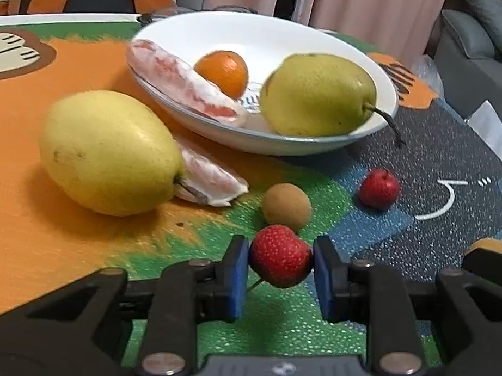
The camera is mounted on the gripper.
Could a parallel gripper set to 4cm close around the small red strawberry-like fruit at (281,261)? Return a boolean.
True
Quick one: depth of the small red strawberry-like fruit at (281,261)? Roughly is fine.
0.13m.
